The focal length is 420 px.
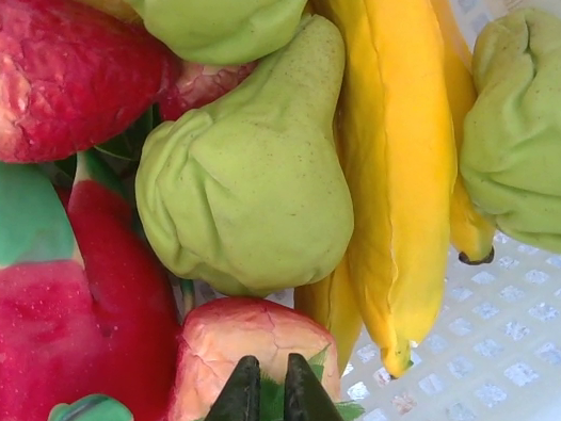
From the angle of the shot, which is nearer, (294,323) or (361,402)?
(294,323)

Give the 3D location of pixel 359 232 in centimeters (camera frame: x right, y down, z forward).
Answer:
(2.4, 0.7, 12.7)

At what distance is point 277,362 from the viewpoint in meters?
0.099

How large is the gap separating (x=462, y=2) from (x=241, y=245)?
129 millimetres

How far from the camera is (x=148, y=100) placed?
129 millimetres

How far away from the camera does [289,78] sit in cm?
11.8

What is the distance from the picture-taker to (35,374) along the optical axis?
0.103 metres

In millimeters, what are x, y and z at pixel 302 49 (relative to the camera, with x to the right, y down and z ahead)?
(6, -46, 122)

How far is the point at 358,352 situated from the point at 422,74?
9.5cm

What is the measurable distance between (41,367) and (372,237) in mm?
97

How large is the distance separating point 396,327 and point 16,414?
103mm

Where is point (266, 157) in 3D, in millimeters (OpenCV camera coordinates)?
(-4, -13, 106)

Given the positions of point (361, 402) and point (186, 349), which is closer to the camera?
point (186, 349)

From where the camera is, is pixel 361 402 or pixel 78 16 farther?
pixel 361 402

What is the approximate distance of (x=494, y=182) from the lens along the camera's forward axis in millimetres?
119

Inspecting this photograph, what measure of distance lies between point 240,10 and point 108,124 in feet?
0.166

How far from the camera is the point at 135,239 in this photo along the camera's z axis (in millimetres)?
137

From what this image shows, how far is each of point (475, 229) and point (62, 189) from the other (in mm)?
138

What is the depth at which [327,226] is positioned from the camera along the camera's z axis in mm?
109

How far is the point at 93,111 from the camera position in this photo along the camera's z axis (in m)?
0.114

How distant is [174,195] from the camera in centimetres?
10.7
